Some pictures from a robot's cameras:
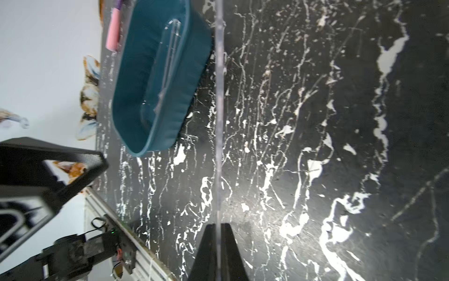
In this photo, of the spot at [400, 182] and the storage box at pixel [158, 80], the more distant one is the storage box at pixel [158, 80].
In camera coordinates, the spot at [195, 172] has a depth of 28 centimeters.
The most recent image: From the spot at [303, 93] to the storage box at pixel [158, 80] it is 29 centimeters.
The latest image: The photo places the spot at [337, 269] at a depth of 16 centimeters.
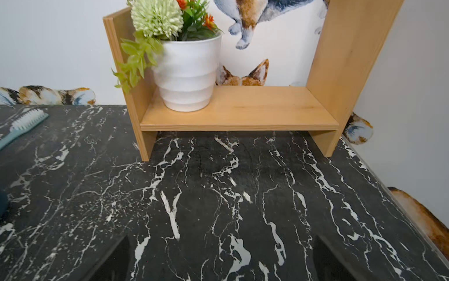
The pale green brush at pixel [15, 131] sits 42 centimeters from the camera.
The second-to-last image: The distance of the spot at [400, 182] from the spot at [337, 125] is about 6 centimeters.
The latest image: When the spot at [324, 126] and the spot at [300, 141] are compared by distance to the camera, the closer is the spot at [324, 126].
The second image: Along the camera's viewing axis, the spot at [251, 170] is 36 centimeters out.
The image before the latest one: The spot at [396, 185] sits 13 centimeters from the camera.
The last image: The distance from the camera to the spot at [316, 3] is 44 centimeters.
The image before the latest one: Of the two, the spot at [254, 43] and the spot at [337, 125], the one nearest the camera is the spot at [337, 125].
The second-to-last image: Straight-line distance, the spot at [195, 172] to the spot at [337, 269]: 21 centimeters.
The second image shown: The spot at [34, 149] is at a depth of 38 centimeters.
